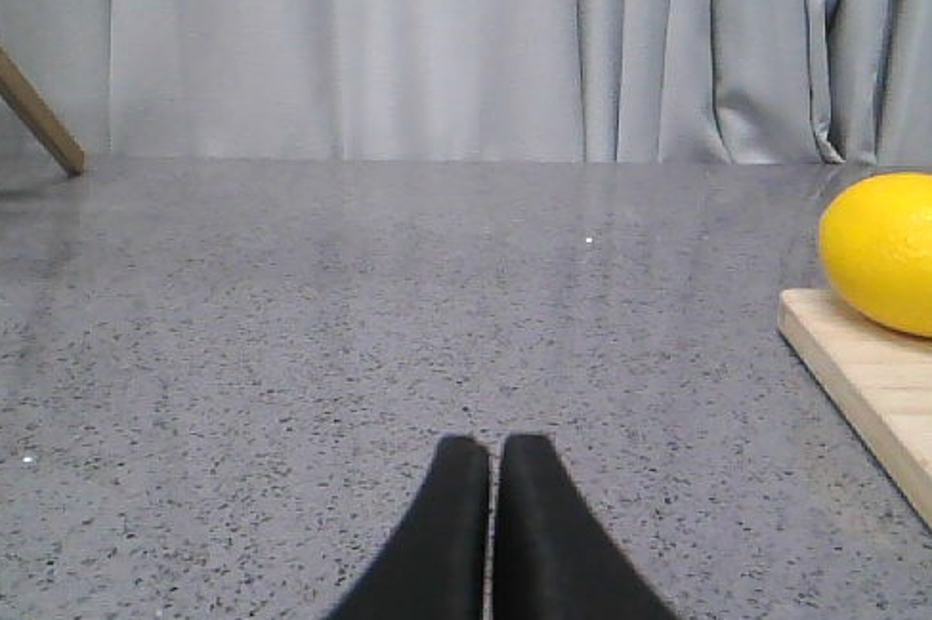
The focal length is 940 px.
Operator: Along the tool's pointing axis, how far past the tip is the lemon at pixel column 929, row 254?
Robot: 23.6 cm
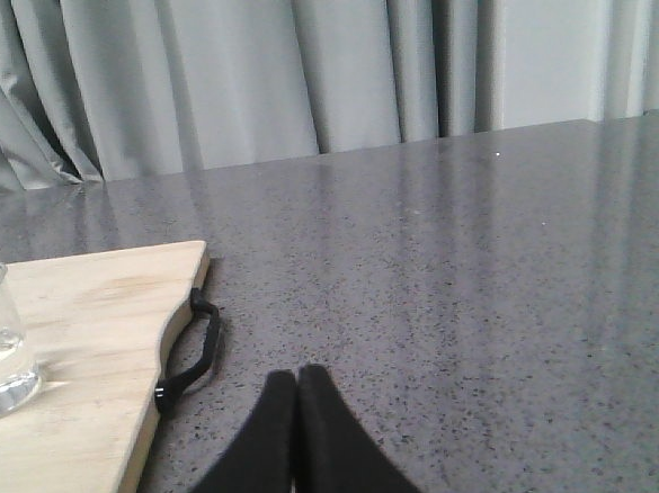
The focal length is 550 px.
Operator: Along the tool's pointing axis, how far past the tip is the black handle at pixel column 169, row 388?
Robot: 12.9 cm
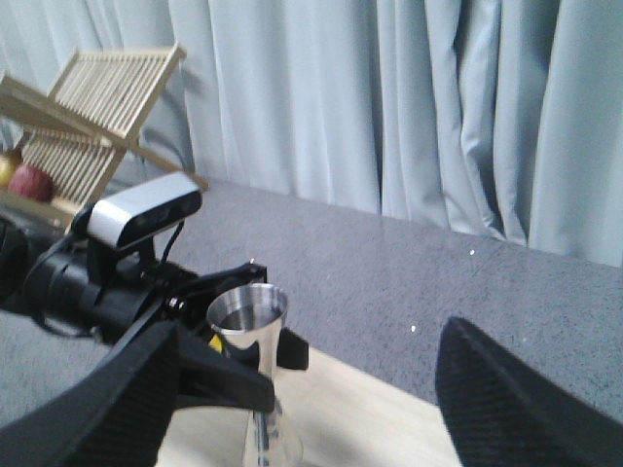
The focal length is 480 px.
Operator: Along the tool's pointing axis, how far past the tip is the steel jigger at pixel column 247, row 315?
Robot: 14.6 cm
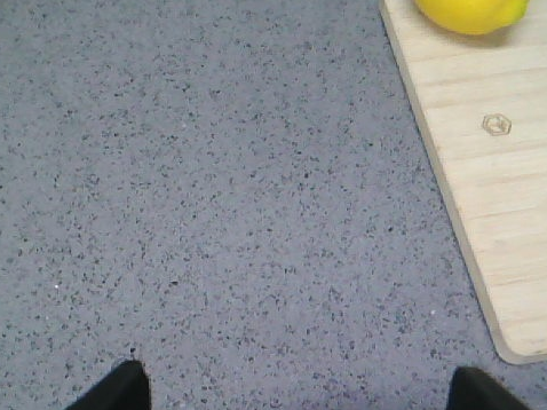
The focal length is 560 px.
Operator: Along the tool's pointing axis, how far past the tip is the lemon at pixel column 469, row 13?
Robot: 27.1 cm
